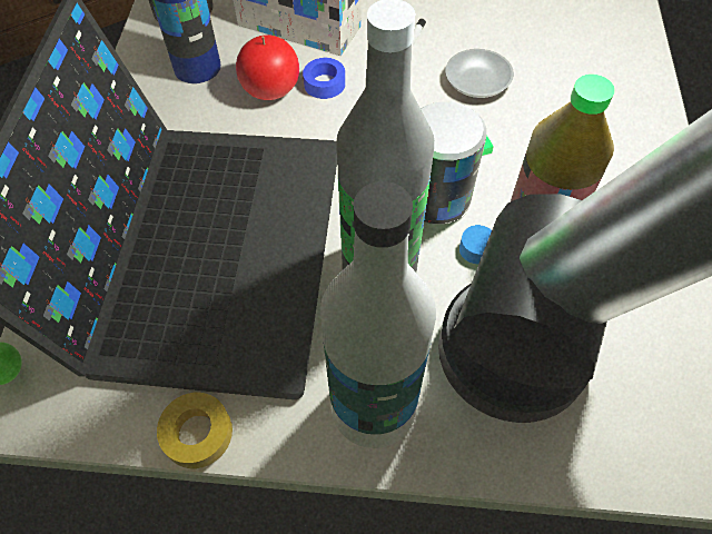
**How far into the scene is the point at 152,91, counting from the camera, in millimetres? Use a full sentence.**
The range from the camera to the point at 152,91 is 798mm.

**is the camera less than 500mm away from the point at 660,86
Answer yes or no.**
No.

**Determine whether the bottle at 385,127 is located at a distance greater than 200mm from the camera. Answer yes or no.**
Yes.

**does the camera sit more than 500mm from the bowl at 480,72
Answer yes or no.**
Yes.

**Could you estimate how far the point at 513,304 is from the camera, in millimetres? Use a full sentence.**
The camera sees the point at 513,304 at a depth of 455mm.

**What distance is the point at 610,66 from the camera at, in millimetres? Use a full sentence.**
The point at 610,66 sits 812mm from the camera.

